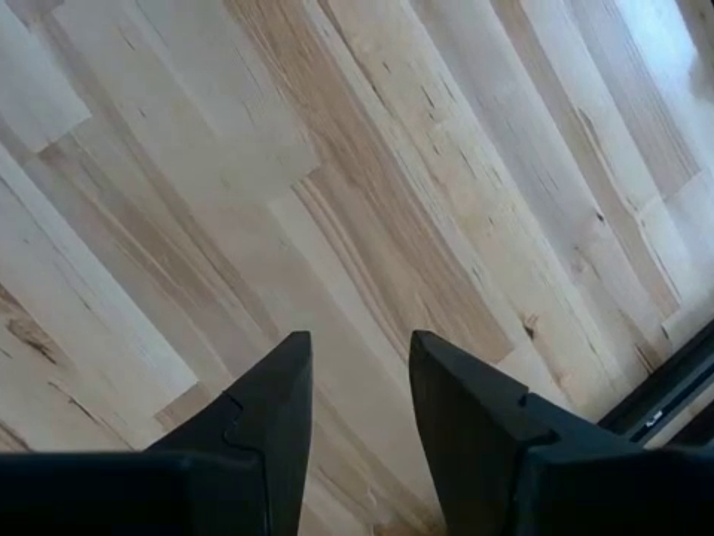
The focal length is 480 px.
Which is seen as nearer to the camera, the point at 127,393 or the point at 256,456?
the point at 256,456

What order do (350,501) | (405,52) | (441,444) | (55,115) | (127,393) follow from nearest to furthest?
(441,444), (55,115), (127,393), (405,52), (350,501)

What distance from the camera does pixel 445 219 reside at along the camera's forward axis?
0.30 meters

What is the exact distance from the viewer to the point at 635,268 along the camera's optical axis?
34.7 centimetres

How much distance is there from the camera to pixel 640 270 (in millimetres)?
348

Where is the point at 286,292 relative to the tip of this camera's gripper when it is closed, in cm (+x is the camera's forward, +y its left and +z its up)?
(16.6, 4.3, 0.5)

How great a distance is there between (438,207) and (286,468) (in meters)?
0.24

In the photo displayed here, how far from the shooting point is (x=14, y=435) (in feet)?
0.79

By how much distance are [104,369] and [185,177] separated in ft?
0.37

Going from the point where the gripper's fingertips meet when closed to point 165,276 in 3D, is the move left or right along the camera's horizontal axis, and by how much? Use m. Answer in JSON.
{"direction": "left", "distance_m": 0.105}

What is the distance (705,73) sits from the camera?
34.2 cm

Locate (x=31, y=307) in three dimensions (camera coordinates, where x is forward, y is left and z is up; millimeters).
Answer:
(235, 167, -20)

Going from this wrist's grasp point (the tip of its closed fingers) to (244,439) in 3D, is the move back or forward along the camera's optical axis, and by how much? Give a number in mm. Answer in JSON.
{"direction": "back", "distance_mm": 50}

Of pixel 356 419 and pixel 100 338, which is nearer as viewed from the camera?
pixel 100 338

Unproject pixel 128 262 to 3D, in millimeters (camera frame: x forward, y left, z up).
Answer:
(247, 121, 3)

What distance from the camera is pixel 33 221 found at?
231mm

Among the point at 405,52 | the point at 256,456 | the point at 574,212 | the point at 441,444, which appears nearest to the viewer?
the point at 256,456

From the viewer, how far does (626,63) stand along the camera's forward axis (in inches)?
12.73

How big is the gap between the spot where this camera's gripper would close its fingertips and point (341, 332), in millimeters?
180

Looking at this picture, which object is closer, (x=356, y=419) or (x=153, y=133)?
(x=153, y=133)

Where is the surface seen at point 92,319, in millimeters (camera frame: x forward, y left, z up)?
(245, 139, -27)

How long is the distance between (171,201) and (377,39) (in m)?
0.14

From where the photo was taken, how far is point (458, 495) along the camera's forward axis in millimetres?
81

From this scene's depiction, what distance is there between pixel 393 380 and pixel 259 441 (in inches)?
9.86

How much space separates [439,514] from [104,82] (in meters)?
0.33

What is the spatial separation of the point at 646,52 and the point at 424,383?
1.087 ft

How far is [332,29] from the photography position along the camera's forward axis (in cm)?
26.5
